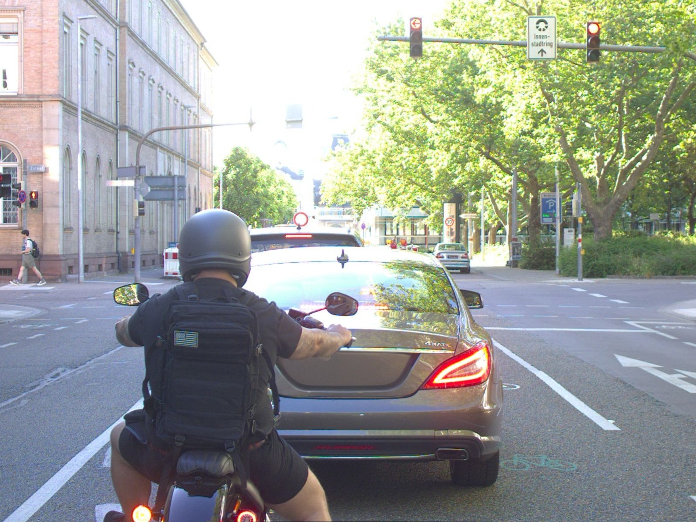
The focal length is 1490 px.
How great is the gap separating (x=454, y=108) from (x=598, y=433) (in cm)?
5961

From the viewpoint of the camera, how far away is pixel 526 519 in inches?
317

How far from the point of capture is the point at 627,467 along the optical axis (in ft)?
32.7

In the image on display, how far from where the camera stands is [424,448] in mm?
7863

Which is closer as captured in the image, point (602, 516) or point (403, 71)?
point (602, 516)

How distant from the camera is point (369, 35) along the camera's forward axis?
7544cm

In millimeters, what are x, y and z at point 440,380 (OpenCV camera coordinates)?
(490, 636, 7949)

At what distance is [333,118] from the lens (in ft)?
170

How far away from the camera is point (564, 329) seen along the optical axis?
81.6 feet

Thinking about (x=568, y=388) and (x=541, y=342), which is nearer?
(x=568, y=388)

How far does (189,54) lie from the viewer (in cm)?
7961

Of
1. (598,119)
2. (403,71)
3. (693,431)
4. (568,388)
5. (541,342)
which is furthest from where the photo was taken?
(403,71)

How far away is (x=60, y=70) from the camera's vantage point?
158 ft

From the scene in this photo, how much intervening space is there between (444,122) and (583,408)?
59420 mm

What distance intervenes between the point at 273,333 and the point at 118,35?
53.8 metres

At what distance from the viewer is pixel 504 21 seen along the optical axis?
52.7 metres

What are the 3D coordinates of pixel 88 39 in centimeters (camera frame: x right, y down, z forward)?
(-894, -759, 5147)

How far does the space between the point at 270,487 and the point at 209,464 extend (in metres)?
0.29

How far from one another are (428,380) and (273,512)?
9.05 feet

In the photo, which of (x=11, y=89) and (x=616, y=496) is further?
(x=11, y=89)

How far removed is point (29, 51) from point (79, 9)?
7.25 feet

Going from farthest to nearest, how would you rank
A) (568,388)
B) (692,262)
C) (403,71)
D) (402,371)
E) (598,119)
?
1. (403,71)
2. (598,119)
3. (692,262)
4. (568,388)
5. (402,371)

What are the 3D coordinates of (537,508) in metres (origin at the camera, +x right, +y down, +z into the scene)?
(1.04, 1.36, 8.21)
